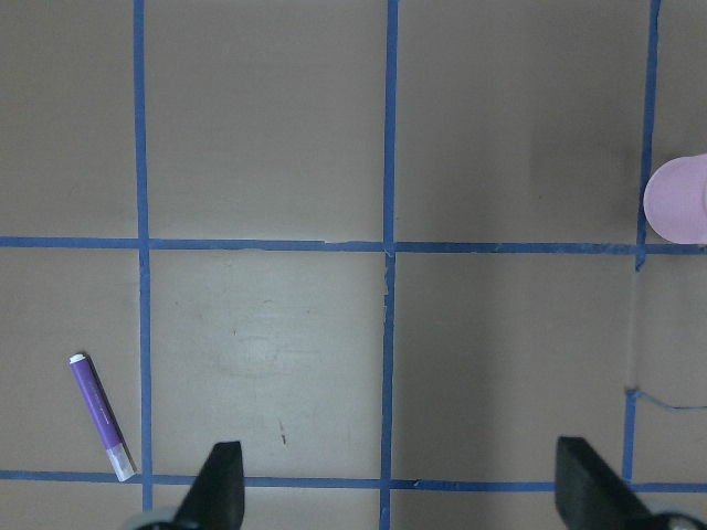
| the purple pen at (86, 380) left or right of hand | Left |
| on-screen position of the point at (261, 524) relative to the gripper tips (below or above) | Below |
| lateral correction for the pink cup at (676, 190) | Right |
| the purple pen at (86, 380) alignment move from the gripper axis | Left by 28 cm, down by 9 cm |
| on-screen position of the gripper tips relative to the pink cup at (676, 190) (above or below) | Below |
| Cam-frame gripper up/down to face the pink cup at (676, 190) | Up |
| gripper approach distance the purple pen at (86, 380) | 34 cm |
